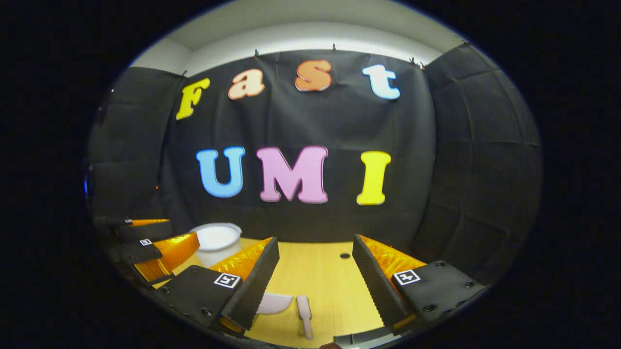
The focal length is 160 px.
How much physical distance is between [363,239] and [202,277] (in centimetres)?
13.0

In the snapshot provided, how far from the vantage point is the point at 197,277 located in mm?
60

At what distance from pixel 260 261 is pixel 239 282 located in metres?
0.034

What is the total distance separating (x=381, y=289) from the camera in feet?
0.228

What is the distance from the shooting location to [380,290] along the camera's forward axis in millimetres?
70

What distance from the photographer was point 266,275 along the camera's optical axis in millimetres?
108

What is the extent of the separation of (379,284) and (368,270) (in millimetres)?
24

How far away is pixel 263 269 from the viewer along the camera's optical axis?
0.103m

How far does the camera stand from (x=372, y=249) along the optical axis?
113 mm

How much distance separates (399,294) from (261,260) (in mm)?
95

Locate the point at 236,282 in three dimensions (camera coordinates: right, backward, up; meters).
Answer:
(-0.038, -0.066, -0.057)

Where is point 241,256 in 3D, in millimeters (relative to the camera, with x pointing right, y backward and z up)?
(-51, -107, -59)

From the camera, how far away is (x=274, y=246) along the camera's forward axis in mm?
141

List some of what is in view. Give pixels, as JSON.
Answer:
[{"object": "desk", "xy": [335, 291]}, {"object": "bin", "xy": [216, 242]}]

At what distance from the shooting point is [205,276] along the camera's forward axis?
64mm
